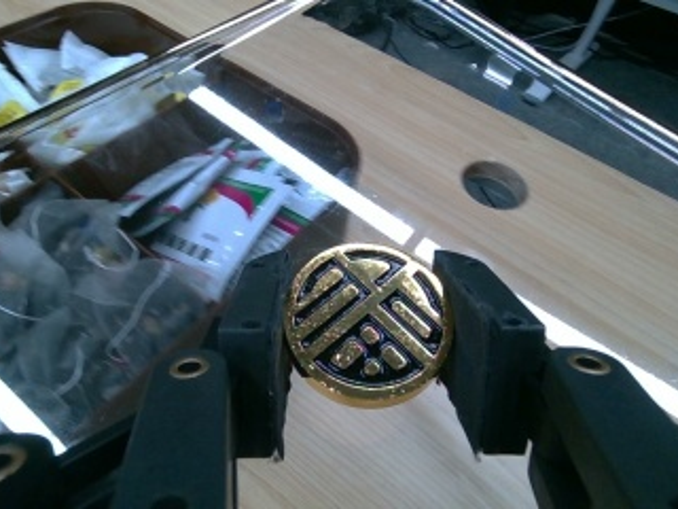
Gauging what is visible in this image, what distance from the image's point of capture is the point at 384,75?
0.41m

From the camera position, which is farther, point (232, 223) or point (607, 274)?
point (607, 274)

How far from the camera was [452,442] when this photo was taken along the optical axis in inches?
9.10

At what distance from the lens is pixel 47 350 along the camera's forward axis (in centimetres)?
18.1

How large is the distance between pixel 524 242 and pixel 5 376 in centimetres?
29.6

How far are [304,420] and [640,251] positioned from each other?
0.844 feet

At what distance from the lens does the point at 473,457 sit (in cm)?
22.8

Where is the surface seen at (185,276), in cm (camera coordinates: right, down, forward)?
(-6.9, 1.0, 20.6)

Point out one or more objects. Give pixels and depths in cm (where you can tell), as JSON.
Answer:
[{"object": "clear lid", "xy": [140, 160]}, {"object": "round gold knob", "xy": [367, 325], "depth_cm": 8.4}]

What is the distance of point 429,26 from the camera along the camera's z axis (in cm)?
176.1

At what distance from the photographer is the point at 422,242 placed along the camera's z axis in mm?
304

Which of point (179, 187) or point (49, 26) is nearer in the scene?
point (179, 187)

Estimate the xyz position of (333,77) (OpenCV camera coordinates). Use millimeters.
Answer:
(-5, -155, 403)

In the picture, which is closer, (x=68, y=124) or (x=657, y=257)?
(x=68, y=124)

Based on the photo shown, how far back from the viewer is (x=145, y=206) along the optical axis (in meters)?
0.24

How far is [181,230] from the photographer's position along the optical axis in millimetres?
244

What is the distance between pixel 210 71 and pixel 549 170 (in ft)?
0.85

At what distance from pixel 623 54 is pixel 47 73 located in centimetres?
202.0
